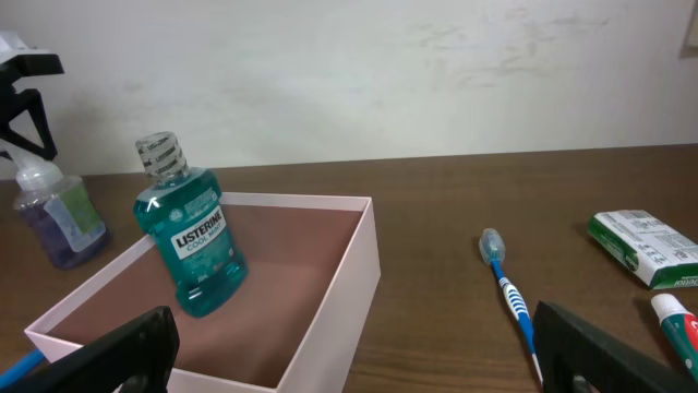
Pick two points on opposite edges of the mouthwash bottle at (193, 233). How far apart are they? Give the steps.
Real size ~ 17.3 cm
Edges: (146, 137), (227, 300)
Apparent size = sqrt((227 - 146)**2 + (300 - 137)**2) = 182 px
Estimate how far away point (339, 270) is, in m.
0.246
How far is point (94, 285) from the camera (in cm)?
27.4
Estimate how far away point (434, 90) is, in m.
0.560
